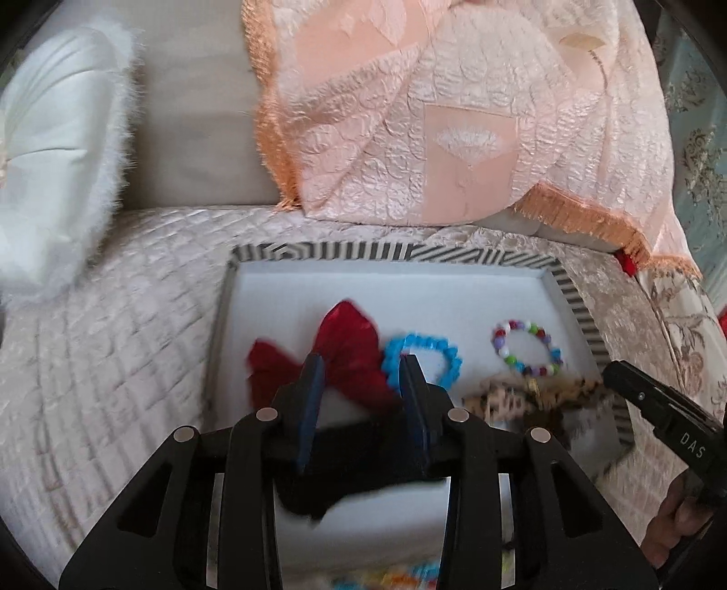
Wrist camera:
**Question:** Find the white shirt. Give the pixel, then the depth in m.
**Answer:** There isn't a white shirt in this view.

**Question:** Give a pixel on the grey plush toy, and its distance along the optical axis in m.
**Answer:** I can't see the grey plush toy here.

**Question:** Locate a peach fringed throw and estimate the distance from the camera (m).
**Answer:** 431,114, 0.233 m

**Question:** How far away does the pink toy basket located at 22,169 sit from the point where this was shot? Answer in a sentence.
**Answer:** The camera can't see the pink toy basket from here.

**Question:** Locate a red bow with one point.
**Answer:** 346,345

